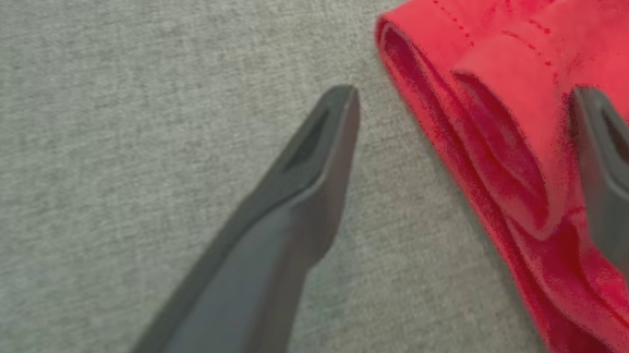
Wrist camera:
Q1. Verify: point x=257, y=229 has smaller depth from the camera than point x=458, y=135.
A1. Yes

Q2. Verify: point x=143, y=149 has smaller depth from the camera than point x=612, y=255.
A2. No

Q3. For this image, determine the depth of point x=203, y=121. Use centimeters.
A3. 13.5

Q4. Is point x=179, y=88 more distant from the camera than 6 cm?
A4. Yes

